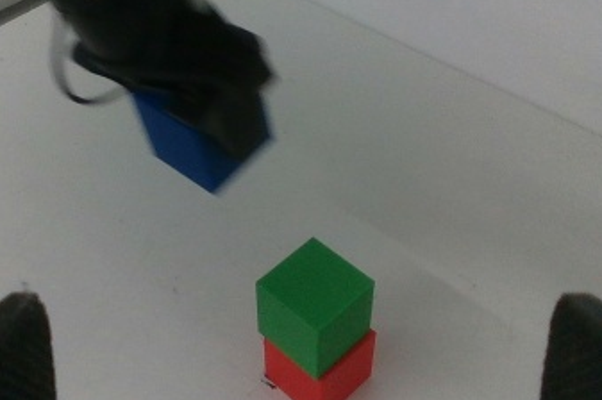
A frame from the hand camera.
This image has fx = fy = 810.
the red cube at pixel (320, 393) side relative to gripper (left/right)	right
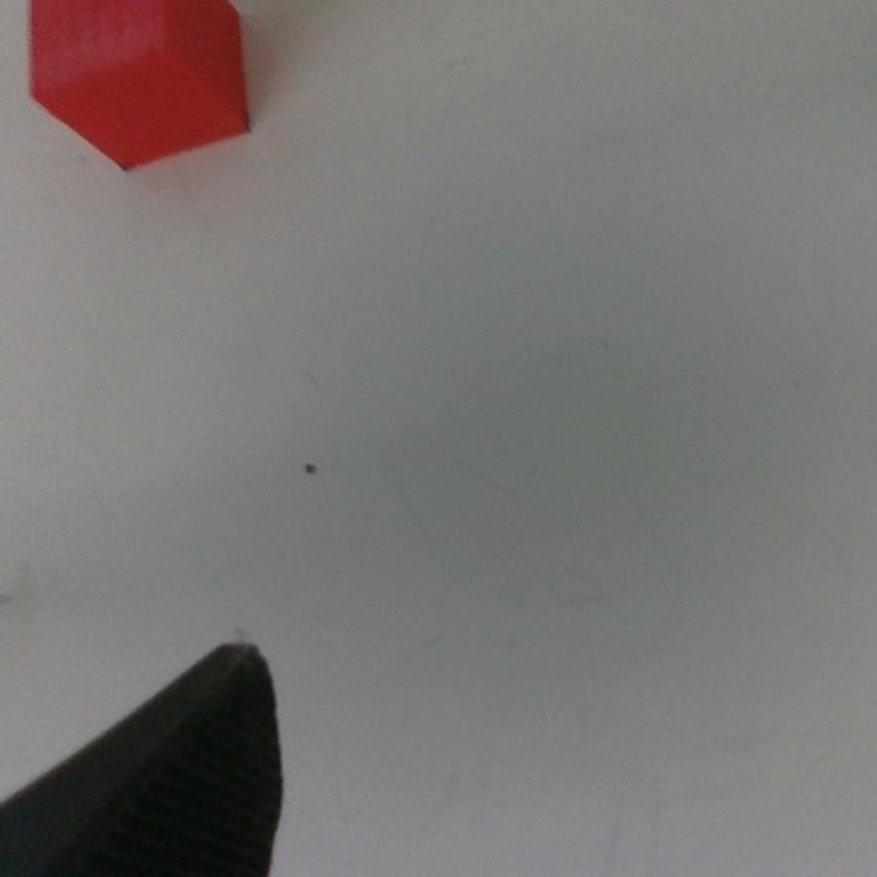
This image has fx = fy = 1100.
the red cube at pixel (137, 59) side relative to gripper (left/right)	left
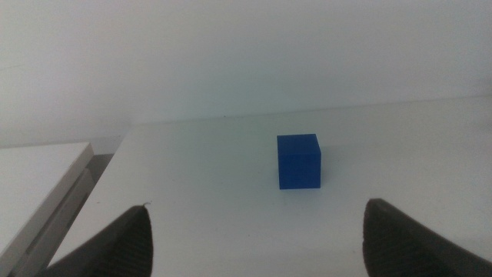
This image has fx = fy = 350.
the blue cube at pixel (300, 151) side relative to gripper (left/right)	right
